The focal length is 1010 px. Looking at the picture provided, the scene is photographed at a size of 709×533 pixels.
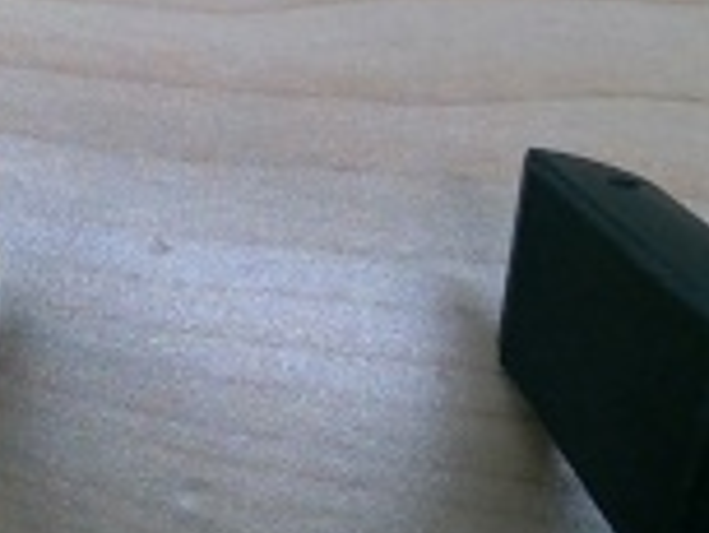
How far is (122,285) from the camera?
0.349 ft

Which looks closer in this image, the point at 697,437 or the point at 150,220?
the point at 697,437

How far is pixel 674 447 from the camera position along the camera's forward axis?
0.245 feet

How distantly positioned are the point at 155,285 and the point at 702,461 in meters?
0.06

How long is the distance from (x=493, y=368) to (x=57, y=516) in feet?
0.15

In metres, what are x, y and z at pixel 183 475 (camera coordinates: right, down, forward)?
(-0.017, 0.020, 0.099)

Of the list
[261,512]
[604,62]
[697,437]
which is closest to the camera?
[697,437]

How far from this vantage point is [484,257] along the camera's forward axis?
0.12 meters

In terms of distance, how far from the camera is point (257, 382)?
0.10 m

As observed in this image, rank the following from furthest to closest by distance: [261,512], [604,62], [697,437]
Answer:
[604,62], [261,512], [697,437]

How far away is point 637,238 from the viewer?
0.08 m

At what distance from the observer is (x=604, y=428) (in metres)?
0.08

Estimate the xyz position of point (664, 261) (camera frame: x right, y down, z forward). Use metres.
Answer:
(0.022, -0.001, 0.077)

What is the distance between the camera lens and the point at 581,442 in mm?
86

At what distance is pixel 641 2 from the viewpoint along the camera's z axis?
13.6 cm

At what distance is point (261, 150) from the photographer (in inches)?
4.59

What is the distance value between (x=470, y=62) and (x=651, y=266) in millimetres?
56

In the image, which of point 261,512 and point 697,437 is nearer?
point 697,437

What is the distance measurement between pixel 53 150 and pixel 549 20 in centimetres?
6.4

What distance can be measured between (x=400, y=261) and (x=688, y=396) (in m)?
0.04

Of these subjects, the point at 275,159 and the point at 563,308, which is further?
the point at 275,159

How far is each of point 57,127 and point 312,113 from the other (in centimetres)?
3.0

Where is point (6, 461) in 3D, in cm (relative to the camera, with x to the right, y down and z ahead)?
(-3.4, 1.9, 9.7)
